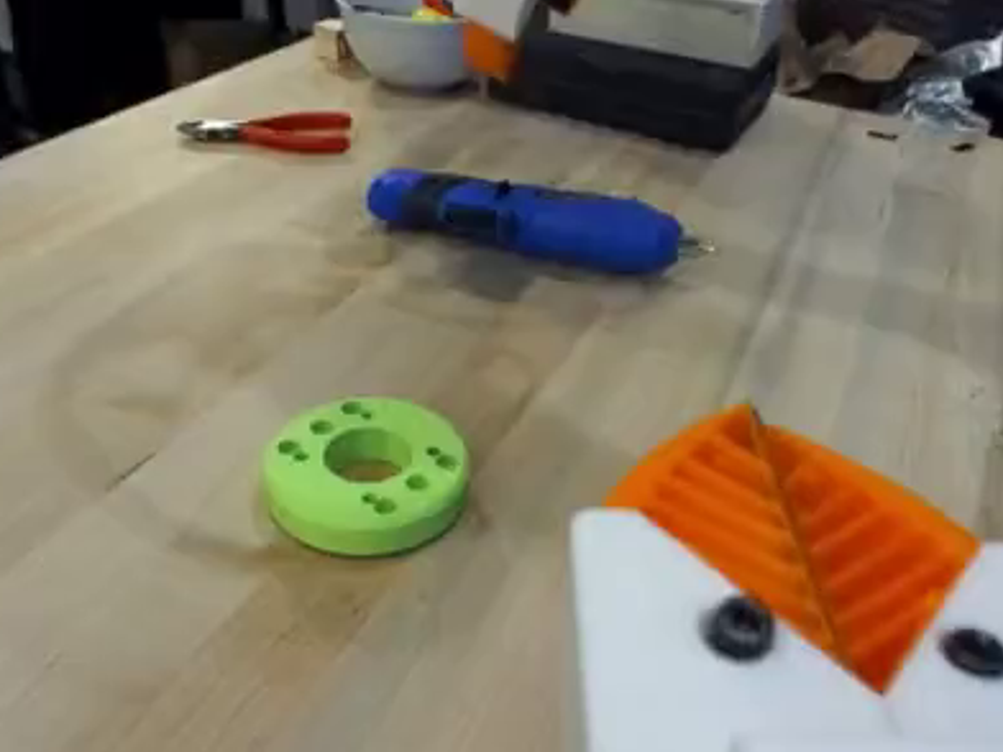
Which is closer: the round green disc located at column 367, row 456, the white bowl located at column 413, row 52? The round green disc is nearer the lens.
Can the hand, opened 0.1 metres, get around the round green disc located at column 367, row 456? Yes.
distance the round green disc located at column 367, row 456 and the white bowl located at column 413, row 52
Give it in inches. About 19.5 inches apart.
